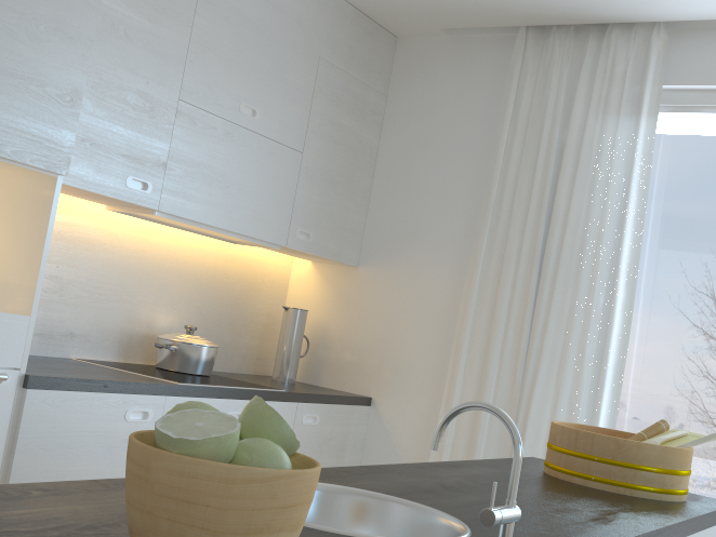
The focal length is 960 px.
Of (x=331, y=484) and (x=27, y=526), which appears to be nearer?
(x=27, y=526)

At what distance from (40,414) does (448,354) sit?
1998 mm

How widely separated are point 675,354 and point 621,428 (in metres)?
0.37

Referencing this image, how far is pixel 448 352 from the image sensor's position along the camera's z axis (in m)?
4.32

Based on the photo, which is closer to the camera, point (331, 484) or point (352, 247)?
point (331, 484)

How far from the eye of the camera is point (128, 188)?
332 cm

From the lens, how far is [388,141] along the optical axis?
465 cm

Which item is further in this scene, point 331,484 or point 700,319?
point 700,319

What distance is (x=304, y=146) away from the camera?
416 cm

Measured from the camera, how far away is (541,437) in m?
3.93

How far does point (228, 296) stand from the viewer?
4449 mm

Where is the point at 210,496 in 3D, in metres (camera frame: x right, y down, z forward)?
(-0.14, 0.22, 0.91)

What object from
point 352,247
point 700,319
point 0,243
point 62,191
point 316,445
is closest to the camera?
point 0,243

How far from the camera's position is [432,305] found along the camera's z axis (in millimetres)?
4398

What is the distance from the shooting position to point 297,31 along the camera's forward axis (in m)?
4.04

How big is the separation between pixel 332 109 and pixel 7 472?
2.21 m

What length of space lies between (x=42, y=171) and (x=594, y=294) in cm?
223

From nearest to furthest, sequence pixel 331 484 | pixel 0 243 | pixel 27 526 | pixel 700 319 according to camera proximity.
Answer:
pixel 27 526, pixel 331 484, pixel 0 243, pixel 700 319

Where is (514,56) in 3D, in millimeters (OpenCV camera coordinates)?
(698, -947, 4286)

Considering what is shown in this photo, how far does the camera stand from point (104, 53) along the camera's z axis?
3.17m

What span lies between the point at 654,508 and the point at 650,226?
78.4 inches

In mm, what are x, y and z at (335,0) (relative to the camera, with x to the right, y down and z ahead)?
(-99, -1191, 4245)

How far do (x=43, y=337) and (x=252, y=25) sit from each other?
57.3 inches
